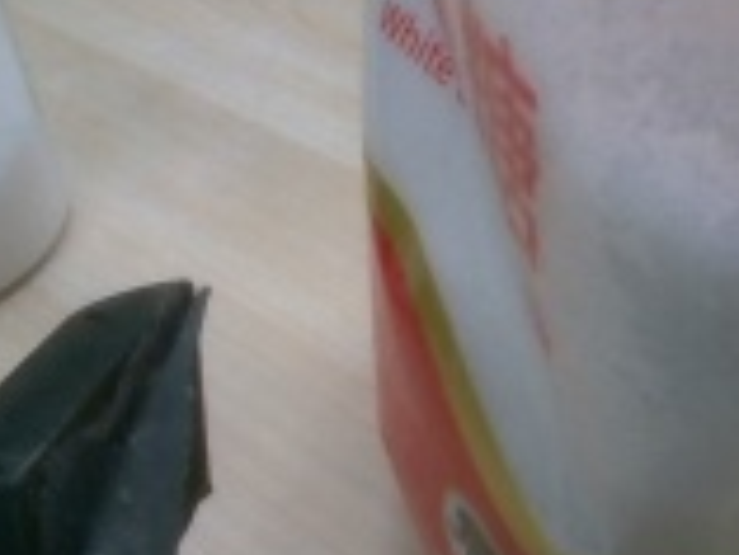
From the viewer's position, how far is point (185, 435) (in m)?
0.094

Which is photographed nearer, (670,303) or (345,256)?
(670,303)

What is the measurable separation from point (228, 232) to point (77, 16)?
0.142 metres

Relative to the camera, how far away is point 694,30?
0.070 m

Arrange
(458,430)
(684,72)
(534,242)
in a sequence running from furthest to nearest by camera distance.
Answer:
(458,430)
(534,242)
(684,72)

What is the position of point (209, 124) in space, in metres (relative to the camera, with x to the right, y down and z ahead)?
(-0.045, -0.044, 0.300)

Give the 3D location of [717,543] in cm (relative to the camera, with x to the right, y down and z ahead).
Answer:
(3.5, 2.7, 9.9)

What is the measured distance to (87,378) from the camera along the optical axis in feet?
0.265

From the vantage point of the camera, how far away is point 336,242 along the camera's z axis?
253 mm

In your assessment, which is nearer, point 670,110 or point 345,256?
point 670,110

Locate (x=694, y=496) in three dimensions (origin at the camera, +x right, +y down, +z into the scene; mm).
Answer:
(31, 21, 96)

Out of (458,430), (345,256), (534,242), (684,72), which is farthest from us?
(345,256)

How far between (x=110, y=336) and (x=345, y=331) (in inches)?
5.62

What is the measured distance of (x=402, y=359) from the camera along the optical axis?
15.4 cm

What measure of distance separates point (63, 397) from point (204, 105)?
0.239 meters

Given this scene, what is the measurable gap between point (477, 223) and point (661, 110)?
4.6 cm

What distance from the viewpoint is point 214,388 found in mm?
222

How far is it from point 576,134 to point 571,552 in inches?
2.06

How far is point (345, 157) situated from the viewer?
10.96 inches

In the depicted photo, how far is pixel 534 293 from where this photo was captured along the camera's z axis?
10.1cm

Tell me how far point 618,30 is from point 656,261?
0.063 ft

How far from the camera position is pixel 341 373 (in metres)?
0.220

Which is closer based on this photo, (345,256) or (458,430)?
(458,430)
